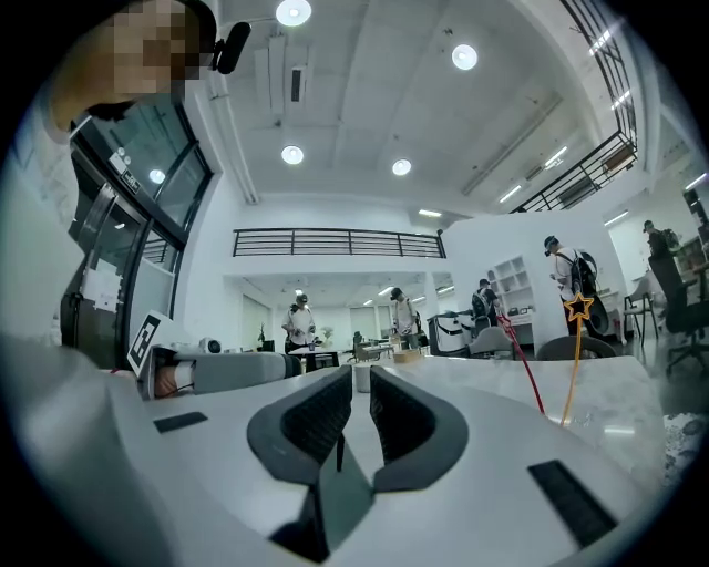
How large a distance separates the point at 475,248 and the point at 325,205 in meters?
4.36

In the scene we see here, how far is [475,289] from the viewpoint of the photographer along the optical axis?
12.299ft

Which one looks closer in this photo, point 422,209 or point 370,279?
point 370,279

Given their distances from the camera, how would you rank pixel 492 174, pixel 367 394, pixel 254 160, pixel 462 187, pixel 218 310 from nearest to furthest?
pixel 367 394 < pixel 218 310 < pixel 254 160 < pixel 492 174 < pixel 462 187

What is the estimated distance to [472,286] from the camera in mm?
3844

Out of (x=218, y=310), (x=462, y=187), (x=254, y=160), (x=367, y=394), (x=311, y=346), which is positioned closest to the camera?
(x=367, y=394)

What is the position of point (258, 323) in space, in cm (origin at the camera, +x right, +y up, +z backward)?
(-357.4, -138.4, -539.8)

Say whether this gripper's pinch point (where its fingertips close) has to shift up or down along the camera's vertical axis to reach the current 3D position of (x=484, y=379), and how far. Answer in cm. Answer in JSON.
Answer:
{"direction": "down", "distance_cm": 25.5}

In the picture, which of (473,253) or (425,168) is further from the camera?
(425,168)

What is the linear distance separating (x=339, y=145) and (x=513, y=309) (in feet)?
19.36

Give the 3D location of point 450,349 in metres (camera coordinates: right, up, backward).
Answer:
(1.973, -1.374, -3.192)

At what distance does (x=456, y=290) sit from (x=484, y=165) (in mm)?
4622

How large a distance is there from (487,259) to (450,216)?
3475 millimetres

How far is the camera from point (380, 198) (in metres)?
4.96

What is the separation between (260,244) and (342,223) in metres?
2.30

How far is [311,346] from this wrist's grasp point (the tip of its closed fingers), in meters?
1.89

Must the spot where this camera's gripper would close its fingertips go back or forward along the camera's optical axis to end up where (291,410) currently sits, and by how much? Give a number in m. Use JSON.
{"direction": "back", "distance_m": 0.046}

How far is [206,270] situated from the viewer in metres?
2.64

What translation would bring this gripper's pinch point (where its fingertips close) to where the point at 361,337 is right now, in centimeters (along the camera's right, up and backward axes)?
(13.5, -188.2, -595.9)

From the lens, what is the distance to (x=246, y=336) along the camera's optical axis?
14.309 ft

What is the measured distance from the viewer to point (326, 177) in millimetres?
4619

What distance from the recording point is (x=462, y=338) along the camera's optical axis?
3.32 m

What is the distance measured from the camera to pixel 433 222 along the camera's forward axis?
6.05 metres

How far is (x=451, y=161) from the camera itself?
4.33 metres

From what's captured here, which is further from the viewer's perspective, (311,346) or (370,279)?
(370,279)

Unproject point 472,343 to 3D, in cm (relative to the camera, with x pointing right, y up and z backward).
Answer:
(125.6, -64.4, -157.5)

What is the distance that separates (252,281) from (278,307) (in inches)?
92.75
